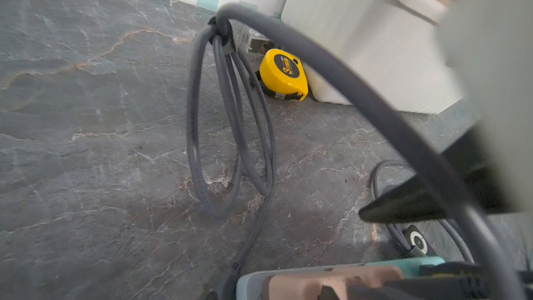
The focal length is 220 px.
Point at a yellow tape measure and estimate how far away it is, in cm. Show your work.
Pixel: (284, 73)
Edges: (260, 65), (307, 86)
Apparent size = √((307 − 260)² + (86 − 65)²) = 51 px
Physical size ≈ 5.9 cm
Depth = focal length × physical size / apparent size = 220 × 5.9 / 51 = 25.5 cm
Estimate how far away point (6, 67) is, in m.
0.158
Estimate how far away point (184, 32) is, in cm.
25.0
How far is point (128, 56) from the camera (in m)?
0.205
